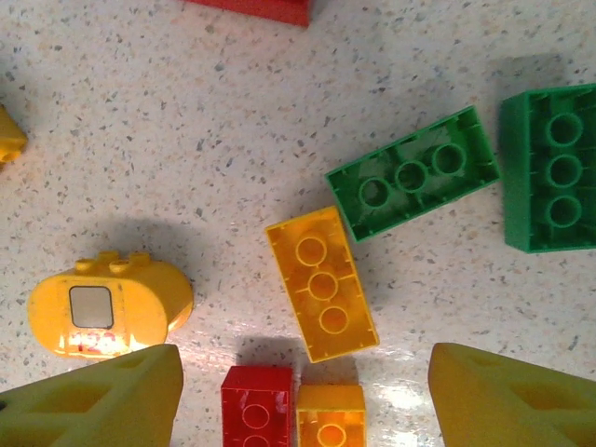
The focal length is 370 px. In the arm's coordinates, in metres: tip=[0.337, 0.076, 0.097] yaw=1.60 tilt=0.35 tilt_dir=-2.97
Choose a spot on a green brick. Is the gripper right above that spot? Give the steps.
Green brick: at (438, 165)
Spot straight below the gripper: (312, 290)
Gap right in the image ≈ 0.055 m
Gap up in the image ≈ 0.052 m
Image right, in the arm's axes = (cos(yaw), sin(yaw)) = (cos(1.60), sin(1.60)) = (-0.029, 1.000)
Image up, in the arm's axes = (-sin(yaw), cos(yaw)) = (-1.000, -0.029)
Move = gap right * image right + gap up * image up = 0.055 * (-0.029, 1.000) + 0.052 * (-1.000, -0.029) = (-0.054, 0.053) m
New position = tip + move = (0.337, 0.076) + (-0.054, 0.053) = (0.283, 0.129) m
Distance to move = sqrt((-0.054)^2 + 0.053^2) = 0.076 m
Lined up (within 0.02 m)? 0.076 >= 0.02, so no
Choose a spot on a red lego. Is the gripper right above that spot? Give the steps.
Red lego: at (255, 391)
Spot straight below the gripper: (312, 290)
Gap right in the image ≈ -0.025 m
Gap up in the image ≈ -0.047 m
Image right, in the arm's axes = (cos(yaw), sin(yaw)) = (cos(1.60), sin(1.60)) = (-0.029, 1.000)
Image up, in the arm's axes = (-sin(yaw), cos(yaw)) = (-1.000, -0.029)
Move = gap right * image right + gap up * image up = -0.025 * (-0.029, 1.000) + (-0.047) * (-1.000, -0.029) = (0.048, -0.024) m
New position = tip + move = (0.337, 0.076) + (0.048, -0.024) = (0.385, 0.052) m
Distance to move = sqrt(0.048^2 + (-0.024)^2) = 0.054 m
Lined up (within 0.02 m)? 0.054 >= 0.02, so no
